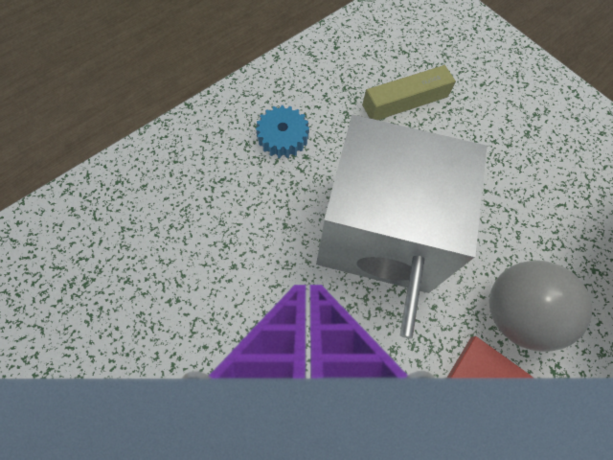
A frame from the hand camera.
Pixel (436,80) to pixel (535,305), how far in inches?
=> about 7.6 inches
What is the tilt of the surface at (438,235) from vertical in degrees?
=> about 90 deg
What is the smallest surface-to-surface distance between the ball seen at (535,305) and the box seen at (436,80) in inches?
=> about 6.0 inches
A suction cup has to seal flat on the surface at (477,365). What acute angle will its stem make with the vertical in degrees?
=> about 0 deg
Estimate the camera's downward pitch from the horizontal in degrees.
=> about 68 deg
